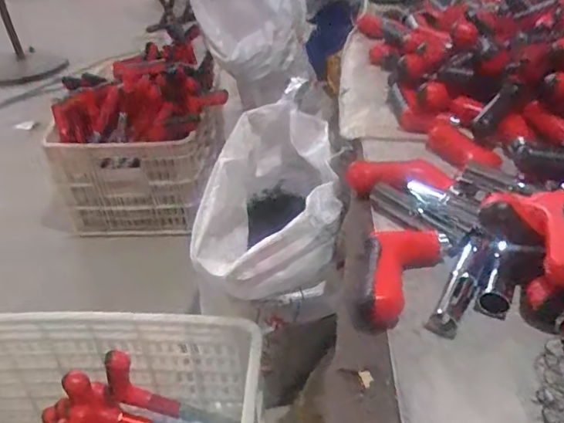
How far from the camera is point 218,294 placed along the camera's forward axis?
2.824 ft

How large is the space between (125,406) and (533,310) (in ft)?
2.386

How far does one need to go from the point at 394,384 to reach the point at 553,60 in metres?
0.563

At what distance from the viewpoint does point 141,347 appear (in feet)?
2.871

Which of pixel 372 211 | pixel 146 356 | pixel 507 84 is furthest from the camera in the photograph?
pixel 146 356

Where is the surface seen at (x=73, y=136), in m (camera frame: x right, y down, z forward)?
(-0.572, -0.206, 1.389)

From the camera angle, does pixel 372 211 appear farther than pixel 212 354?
No

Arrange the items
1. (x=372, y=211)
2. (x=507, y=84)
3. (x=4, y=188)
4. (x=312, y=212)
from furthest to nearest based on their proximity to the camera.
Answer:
1. (x=4, y=188)
2. (x=312, y=212)
3. (x=507, y=84)
4. (x=372, y=211)

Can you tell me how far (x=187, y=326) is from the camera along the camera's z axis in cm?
83.9

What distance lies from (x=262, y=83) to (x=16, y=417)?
1.034 meters

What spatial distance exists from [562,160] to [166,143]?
0.975 m

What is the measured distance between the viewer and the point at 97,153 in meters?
1.311

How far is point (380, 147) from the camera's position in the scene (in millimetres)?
743

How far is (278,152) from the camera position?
107.7cm

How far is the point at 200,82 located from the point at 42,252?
0.724 meters

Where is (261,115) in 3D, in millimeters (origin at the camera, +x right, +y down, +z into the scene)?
(-44, -204, 1073)

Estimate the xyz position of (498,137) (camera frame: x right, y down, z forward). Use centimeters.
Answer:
(30.8, -10.6, 72.1)

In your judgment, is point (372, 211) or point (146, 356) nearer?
point (372, 211)

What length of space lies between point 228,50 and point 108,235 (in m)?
0.642

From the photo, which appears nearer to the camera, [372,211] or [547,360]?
[547,360]

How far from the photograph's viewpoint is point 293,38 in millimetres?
1393

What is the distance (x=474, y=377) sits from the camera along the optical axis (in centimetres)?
43.4

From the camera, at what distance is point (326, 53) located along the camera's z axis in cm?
214.6
